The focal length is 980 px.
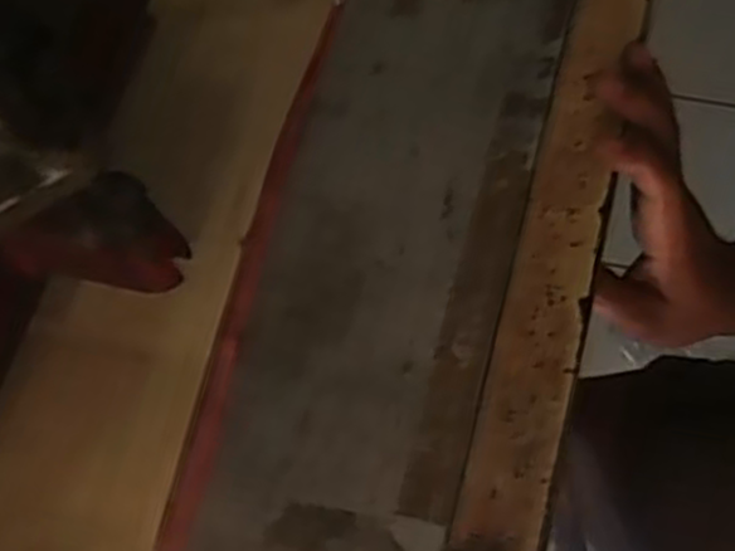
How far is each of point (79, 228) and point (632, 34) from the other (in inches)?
10.28

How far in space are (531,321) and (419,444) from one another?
0.07 meters

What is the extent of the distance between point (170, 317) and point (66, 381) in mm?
50

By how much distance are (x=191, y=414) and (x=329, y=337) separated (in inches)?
2.48

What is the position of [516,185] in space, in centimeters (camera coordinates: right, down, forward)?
(6.6, -4.0, 42.9)

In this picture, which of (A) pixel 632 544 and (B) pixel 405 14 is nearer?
(B) pixel 405 14

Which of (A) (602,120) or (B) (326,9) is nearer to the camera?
(A) (602,120)

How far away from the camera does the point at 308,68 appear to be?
471mm

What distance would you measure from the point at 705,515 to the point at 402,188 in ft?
1.10

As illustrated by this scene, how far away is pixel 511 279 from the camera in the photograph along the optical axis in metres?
0.41

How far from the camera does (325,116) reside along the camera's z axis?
0.46m

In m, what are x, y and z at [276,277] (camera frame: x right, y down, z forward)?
(-0.038, 0.001, 0.425)

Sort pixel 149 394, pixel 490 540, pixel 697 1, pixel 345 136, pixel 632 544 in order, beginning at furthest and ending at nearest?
pixel 697 1, pixel 632 544, pixel 345 136, pixel 149 394, pixel 490 540

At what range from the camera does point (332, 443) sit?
1.280 ft

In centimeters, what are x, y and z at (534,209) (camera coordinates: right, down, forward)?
(7.3, -2.9, 42.5)

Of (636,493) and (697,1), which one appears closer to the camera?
(636,493)

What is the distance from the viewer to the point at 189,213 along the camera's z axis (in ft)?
1.42

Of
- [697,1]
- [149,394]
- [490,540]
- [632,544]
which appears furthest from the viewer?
[697,1]

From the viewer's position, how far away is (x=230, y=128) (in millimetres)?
453

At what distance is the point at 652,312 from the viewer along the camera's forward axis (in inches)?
19.25

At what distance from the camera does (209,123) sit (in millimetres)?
453

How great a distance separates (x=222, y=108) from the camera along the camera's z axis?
459 millimetres

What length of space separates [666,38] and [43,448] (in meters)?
1.40
